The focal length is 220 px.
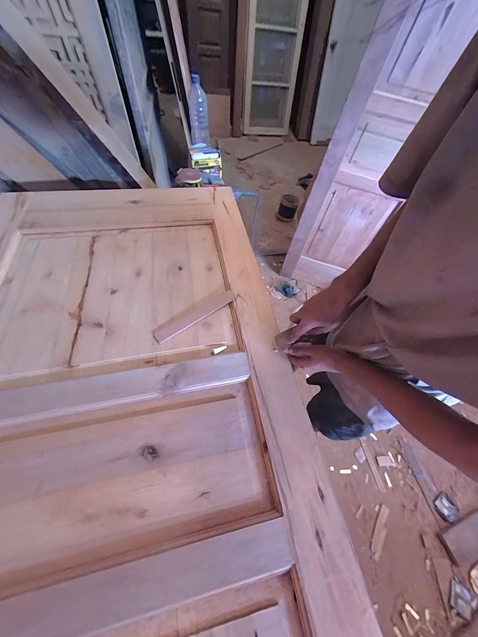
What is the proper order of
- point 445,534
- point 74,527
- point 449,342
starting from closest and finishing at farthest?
point 449,342 → point 74,527 → point 445,534

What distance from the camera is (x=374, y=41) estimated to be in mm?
928

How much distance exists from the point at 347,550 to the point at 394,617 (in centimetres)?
106.6

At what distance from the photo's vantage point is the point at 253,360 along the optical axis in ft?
1.72

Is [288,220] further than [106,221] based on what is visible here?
Yes

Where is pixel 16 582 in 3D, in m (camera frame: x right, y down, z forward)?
(-0.327, 0.388, 0.322)

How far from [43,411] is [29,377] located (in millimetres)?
94

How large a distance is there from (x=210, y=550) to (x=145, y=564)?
100 mm

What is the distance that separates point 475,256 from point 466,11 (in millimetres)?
1409

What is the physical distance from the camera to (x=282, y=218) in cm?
229.8

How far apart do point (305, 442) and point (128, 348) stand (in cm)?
44.1

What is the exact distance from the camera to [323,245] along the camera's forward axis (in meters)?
1.58

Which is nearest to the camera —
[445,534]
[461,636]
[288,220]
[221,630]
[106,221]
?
[221,630]

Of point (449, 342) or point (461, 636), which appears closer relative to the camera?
point (449, 342)

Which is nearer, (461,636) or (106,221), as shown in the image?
(106,221)

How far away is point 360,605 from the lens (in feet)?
1.07

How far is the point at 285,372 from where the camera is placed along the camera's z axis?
1.724 ft

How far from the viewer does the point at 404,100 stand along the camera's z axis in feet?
3.33

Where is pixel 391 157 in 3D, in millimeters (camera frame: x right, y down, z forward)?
(806, -852, 1159)

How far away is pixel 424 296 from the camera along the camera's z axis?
0.26m

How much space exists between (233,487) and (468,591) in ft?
4.66

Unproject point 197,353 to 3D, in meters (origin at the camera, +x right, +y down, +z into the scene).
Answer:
(-0.100, 0.086, 0.529)

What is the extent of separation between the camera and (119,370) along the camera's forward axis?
1.611ft
